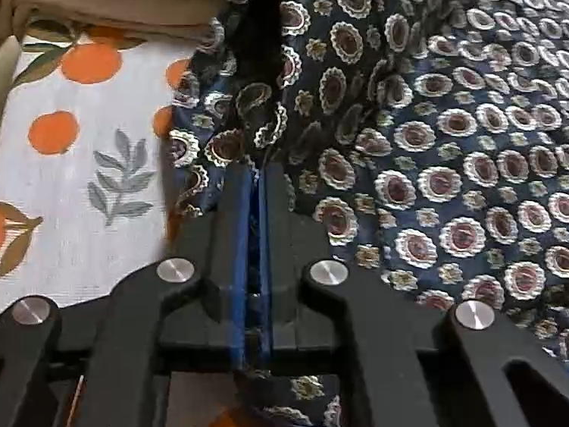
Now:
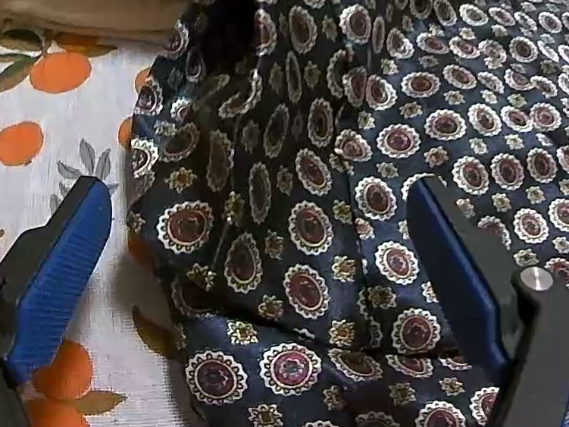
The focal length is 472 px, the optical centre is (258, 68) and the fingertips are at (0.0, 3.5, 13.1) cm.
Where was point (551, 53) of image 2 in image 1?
[551, 58]
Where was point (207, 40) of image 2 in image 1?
[236, 36]
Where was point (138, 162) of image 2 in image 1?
[178, 153]
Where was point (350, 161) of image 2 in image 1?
[371, 156]
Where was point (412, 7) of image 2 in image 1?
[438, 10]
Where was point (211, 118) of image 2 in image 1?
[245, 113]
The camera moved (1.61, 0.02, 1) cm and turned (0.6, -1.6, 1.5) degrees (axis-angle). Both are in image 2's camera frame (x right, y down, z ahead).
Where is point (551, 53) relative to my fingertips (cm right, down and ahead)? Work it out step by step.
Same point in image 1: (551, 58)
Lens distortion: too large to triangulate
Estimated depth ≈ 22.1 cm
Right of the camera ≈ 16.0 cm
Down from the camera ≈ -0.8 cm
From the fingertips = (right, down, depth) - fingertips = (16.0, -0.8, 22.1) - (0.0, 3.5, 13.1) = (16.0, -4.3, 9.0) cm
Would closing now pinch that exact spot? no
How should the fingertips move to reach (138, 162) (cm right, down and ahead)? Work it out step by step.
Same point in image 1: (178, 153)
Lens distortion: small
With the camera's turn undone = (178, 153) rotated by (-0.6, 1.6, -1.5) degrees = (194, 160)
Shift in x = 194 - 138 = 56 px
Pixels from centre = 194 - 258 = -64 px
Depth = (focal length · move right - pixels from centre · move ahead) / shift = (472 · 1.61 - (-64) · 1) / 56 = (759.92 - (-64)) / 56 = 823.92 / 56 = 14.7 cm
Right of the camera ≈ -3.9 cm
Down from the camera ≈ 3.0 cm
From the fingertips = (right, down, depth) - fingertips = (-3.9, 3.0, 14.7) - (0.0, 3.5, 13.1) = (-3.9, -0.5, 1.6) cm
Would closing now pinch that exact spot? no
